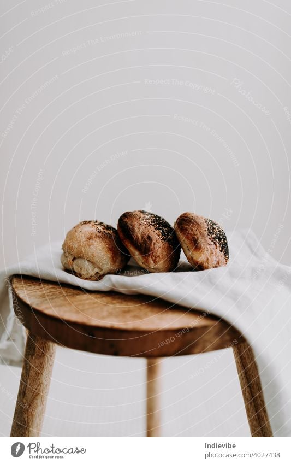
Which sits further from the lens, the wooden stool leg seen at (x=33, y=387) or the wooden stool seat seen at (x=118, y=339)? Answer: The wooden stool leg sits farther back.
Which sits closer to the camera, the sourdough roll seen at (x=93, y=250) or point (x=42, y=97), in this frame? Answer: The sourdough roll seen at (x=93, y=250) is closest.
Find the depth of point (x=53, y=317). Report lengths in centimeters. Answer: Around 65.7 centimeters.
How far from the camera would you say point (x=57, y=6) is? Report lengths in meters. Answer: Looks like 0.835 meters.
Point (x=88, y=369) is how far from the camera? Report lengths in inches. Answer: The camera is 40.4 inches from point (x=88, y=369).
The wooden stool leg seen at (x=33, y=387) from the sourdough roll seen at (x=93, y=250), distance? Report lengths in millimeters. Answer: That's roughly 200 millimeters.
